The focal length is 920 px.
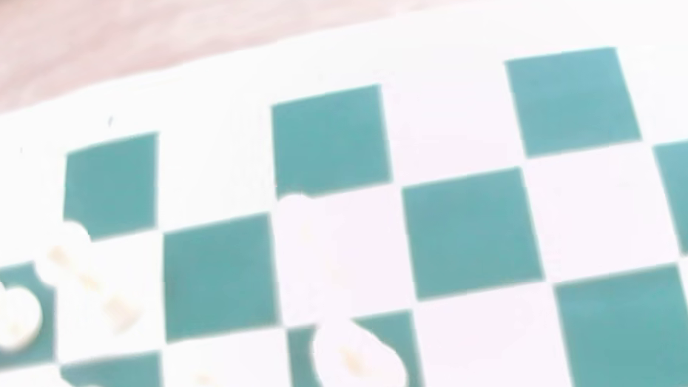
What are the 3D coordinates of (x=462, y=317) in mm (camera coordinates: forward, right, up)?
(247, 32, -34)

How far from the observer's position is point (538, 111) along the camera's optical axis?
27.1cm

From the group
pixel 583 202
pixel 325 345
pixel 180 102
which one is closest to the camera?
pixel 325 345

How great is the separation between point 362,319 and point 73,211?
0.351 feet

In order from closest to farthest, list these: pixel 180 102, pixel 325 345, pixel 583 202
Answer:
pixel 325 345, pixel 583 202, pixel 180 102

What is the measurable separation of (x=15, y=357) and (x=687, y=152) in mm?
218

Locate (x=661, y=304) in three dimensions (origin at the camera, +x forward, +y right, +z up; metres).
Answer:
(0.237, 0.086, -0.030)

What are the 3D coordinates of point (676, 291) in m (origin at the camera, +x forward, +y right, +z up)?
(0.237, 0.091, -0.026)

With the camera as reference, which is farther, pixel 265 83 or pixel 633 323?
pixel 265 83

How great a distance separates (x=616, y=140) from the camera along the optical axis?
26.2 centimetres

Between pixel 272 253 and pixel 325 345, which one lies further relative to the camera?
pixel 272 253

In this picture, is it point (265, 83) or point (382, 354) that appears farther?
point (265, 83)

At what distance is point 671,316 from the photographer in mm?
234

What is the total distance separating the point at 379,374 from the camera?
225 mm

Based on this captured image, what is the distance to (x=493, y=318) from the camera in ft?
0.803

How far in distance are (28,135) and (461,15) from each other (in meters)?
0.158

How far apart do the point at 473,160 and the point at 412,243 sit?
0.031m

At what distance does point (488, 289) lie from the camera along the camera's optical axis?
0.249 meters

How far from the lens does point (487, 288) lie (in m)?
0.249

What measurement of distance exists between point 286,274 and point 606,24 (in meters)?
0.129

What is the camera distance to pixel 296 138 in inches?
11.17

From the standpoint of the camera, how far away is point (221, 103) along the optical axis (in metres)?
0.296

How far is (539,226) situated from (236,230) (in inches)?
3.53
